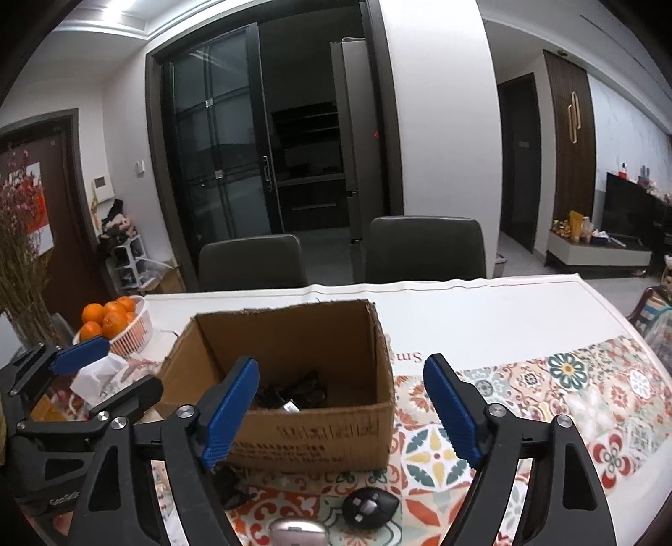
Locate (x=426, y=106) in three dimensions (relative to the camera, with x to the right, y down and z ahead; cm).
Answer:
(44.7, -93.9, 103.3)

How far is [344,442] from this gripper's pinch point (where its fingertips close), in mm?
116

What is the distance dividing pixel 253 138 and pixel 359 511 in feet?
5.439

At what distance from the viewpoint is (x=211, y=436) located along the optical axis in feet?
0.215

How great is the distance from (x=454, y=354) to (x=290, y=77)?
3613 millimetres

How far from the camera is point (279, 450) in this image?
0.676ft

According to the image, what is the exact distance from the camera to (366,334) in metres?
0.317

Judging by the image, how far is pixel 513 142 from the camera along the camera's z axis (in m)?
2.354

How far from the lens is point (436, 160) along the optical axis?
3.861 ft

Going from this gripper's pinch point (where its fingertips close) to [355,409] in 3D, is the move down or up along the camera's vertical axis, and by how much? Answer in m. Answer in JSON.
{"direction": "down", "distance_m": 0.049}

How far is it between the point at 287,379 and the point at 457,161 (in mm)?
1347

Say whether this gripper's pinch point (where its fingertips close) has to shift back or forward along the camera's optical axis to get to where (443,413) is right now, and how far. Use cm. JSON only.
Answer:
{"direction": "back", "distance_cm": 4.0}

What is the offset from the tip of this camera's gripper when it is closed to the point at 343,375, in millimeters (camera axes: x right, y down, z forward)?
(4, 85, 222)

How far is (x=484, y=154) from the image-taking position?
1.118 m

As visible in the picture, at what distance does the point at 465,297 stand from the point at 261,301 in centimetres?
49.1

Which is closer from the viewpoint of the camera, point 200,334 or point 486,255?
point 200,334

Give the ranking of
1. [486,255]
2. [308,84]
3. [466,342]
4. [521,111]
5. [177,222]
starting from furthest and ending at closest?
[308,84] > [521,111] > [177,222] > [486,255] > [466,342]

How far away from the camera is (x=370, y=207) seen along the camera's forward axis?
157.5cm

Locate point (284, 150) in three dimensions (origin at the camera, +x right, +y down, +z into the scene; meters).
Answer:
(-0.734, -1.839, 3.032)

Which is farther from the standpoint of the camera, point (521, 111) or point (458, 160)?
point (521, 111)

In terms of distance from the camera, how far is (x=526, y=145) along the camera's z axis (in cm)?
207.6

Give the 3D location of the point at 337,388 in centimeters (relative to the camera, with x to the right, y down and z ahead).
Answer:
(-0.3, 14.3, 35.5)

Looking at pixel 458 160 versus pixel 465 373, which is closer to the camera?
pixel 465 373

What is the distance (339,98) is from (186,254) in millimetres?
1500

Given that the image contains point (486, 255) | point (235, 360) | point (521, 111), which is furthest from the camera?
point (521, 111)

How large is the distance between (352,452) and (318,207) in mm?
3293

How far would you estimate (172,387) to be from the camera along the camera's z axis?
0.742 feet
